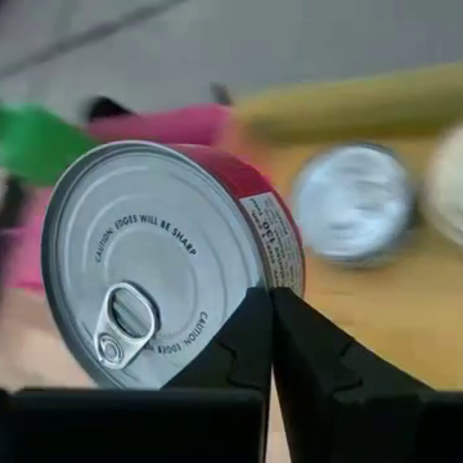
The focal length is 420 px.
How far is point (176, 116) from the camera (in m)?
0.385
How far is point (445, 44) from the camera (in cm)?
131.9
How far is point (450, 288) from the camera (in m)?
0.260
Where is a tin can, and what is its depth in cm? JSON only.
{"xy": [169, 233], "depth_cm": 12.2}
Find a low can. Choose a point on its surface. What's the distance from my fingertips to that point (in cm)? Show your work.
Where the fingertips would meet: at (272, 305), depth ≈ 10.9 cm
Low can: at (354, 197), depth ≈ 28.1 cm
Forward = object depth - fingertip depth = 28.1 - 10.9 = 17.2 cm
Right of the fingertips ≈ 7.2 cm
Down from the fingertips ≈ -4.4 cm
Distance = sqrt(forward^2 + right^2 + down^2) = sqrt(17.2^2 + 7.2^2 + (-4.4)^2) = 19.2 cm
